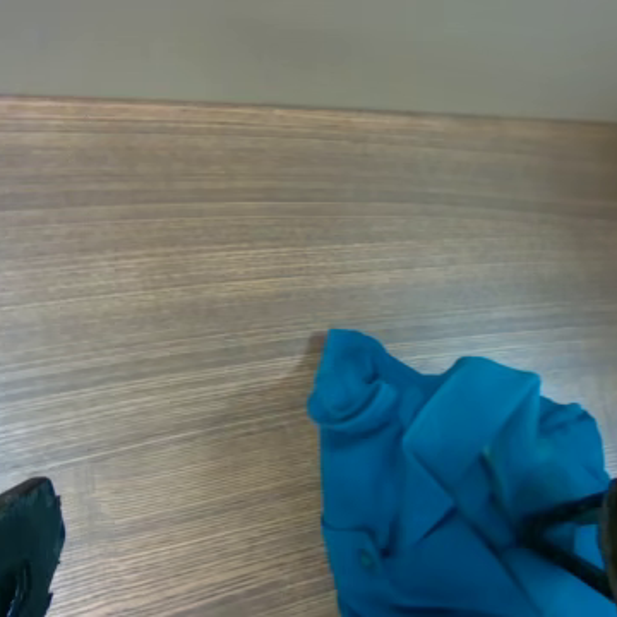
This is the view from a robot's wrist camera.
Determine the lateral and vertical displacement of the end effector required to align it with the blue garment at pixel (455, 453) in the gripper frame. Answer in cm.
8.1 right, 18.0 down

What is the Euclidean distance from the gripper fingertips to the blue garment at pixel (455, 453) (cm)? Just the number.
29.8

